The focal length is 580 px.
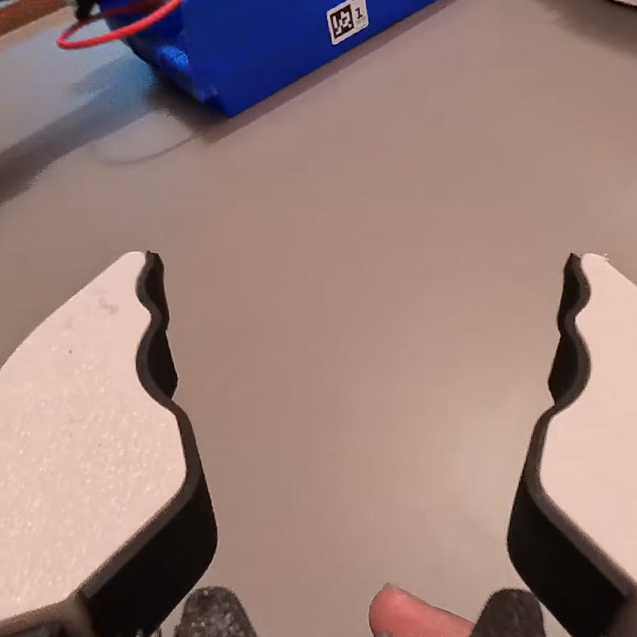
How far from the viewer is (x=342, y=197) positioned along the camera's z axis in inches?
15.45

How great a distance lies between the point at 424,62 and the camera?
46.9 centimetres

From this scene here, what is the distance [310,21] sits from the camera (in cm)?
46.5

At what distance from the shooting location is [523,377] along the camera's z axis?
0.920 feet

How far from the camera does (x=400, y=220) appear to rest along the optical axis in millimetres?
366

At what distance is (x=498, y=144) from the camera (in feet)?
1.266

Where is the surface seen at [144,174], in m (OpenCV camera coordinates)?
(-0.133, -0.116, 0.465)

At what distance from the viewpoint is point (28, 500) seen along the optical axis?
0.075 m

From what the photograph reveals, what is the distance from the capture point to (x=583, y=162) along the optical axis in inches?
14.01

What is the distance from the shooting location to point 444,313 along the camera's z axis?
315 millimetres

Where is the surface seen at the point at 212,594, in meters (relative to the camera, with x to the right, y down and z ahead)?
(-0.010, 0.028, 0.064)
